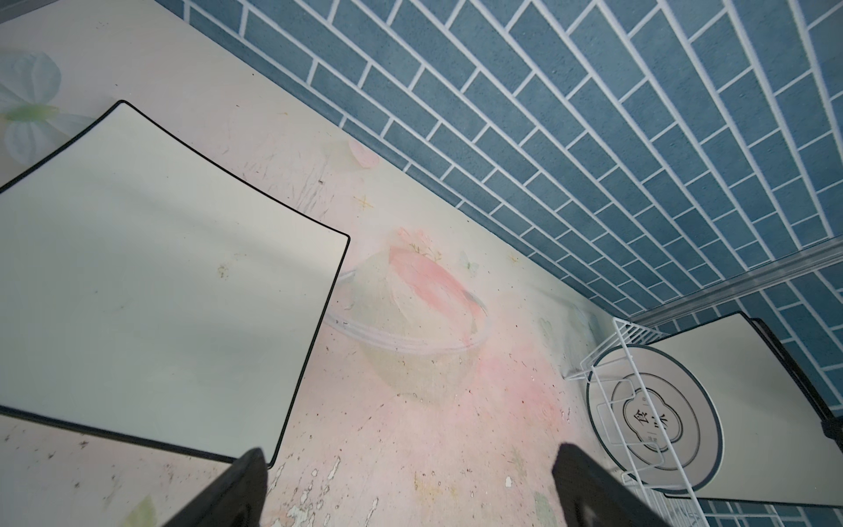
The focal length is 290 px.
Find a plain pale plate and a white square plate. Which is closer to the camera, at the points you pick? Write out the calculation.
Plain pale plate: pixel (689, 396), depth ≈ 37.1 cm
White square plate: pixel (160, 283), depth ≈ 22.9 cm
Depths: 22.9 < 37.1
Closer to the camera: white square plate
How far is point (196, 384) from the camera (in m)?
0.215
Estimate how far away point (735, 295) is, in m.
0.678
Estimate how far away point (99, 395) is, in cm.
18.4
